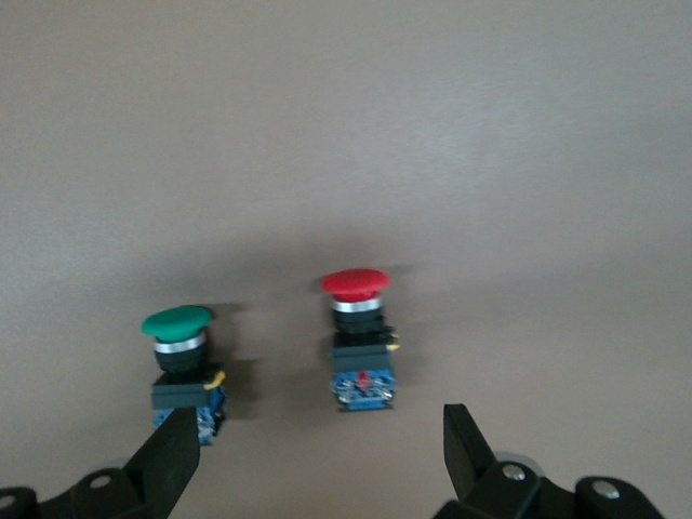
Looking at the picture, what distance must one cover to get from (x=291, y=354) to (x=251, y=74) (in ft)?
0.556

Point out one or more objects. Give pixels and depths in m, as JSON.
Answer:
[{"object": "red button", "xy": [359, 344], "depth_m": 0.237}]

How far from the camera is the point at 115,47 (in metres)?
0.240

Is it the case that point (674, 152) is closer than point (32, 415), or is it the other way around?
point (674, 152)

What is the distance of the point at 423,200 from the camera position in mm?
248

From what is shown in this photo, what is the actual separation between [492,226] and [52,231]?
269mm

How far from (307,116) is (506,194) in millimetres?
125

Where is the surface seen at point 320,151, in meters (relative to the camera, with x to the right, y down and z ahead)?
(-0.016, -0.064, 0.245)

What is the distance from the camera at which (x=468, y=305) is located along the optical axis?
0.256 m

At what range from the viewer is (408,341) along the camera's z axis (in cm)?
26.1

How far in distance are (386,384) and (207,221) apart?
5.66 inches

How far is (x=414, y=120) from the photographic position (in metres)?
0.241

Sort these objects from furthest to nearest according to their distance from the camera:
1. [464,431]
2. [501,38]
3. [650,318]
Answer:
1. [650,318]
2. [501,38]
3. [464,431]

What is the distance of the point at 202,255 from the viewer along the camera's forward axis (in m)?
0.257

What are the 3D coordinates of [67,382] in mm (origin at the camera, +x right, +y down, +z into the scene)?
(-184, 79, 271)

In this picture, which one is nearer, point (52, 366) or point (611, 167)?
point (611, 167)

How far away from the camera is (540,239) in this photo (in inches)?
9.79

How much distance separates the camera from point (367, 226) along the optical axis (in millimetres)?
251
